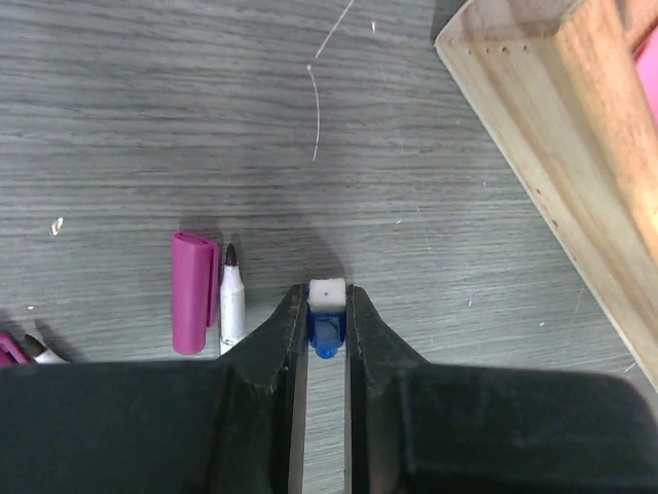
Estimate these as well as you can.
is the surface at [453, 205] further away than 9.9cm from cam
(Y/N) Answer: Y
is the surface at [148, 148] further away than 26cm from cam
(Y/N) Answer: N
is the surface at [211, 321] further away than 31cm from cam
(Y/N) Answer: N
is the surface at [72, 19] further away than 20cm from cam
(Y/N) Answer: N
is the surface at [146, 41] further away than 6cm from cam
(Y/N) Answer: Y
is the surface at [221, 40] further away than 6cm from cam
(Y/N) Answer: Y
